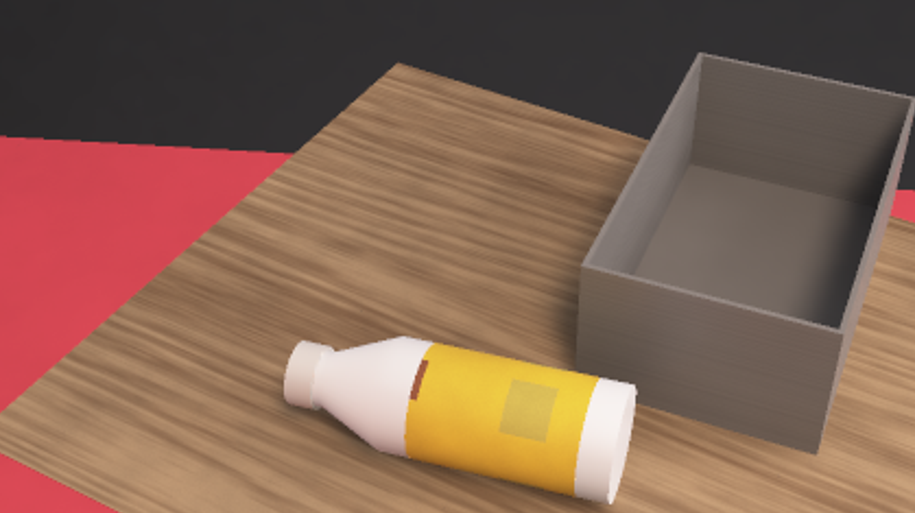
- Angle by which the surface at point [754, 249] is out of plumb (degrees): 90
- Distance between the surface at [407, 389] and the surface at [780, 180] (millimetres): 292
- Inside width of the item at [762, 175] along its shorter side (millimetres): 113
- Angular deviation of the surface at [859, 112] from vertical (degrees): 0
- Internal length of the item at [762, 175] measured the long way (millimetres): 190
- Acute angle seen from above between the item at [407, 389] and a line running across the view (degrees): 18
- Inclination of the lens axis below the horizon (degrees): 40
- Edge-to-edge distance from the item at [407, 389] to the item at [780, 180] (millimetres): 25
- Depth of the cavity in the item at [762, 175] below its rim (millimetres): 74
